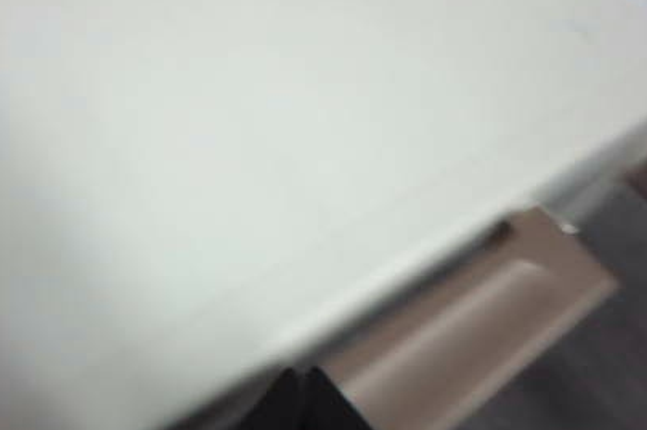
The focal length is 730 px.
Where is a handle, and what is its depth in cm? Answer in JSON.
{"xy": [487, 332], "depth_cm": 15.0}
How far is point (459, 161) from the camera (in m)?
0.160
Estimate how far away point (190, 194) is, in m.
0.137
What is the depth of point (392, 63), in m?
0.171
